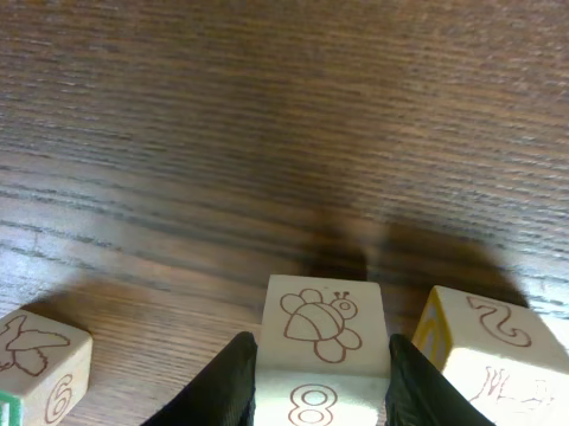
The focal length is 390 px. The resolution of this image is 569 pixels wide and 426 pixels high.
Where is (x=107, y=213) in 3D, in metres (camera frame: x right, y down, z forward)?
(-0.055, 0.000, 0.126)

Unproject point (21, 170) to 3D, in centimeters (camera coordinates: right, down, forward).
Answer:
(-8.2, -1.3, 12.8)

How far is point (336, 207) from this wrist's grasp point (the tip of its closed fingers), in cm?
4.0

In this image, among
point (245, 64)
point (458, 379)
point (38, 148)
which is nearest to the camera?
point (458, 379)

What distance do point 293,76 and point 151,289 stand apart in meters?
0.083

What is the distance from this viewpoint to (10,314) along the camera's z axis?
0.465 feet

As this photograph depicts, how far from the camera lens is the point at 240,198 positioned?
0.379 ft

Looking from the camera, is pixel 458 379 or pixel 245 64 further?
pixel 245 64

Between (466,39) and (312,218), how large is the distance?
62 mm

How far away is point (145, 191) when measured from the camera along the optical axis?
0.121 m

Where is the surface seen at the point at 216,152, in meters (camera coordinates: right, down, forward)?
(-0.019, -0.018, 0.113)

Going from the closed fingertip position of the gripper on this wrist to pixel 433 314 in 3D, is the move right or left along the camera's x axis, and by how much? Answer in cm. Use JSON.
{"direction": "right", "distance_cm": 3.2}

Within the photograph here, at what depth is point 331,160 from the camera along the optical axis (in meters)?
0.107

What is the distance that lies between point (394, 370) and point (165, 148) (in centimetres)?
8.6

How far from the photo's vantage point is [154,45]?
0.108m

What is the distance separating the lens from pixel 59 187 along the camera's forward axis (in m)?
0.127

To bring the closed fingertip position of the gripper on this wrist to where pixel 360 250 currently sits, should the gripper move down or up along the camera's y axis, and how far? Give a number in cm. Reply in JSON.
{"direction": "up", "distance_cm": 2.3}

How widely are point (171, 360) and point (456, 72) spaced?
5.09 inches

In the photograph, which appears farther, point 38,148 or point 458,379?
point 38,148

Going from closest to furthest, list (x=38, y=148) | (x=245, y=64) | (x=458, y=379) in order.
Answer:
(x=458, y=379) → (x=245, y=64) → (x=38, y=148)

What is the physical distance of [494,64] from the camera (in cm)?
9.1

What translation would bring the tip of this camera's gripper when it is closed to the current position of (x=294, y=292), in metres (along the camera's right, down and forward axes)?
(-0.006, -0.014, 0.004)

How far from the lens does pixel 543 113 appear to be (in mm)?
92

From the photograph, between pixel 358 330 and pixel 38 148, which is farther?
pixel 38 148

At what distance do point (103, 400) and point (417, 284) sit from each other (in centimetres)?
12.5

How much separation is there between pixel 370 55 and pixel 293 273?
0.218ft

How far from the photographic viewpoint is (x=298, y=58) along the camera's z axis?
10.1 centimetres
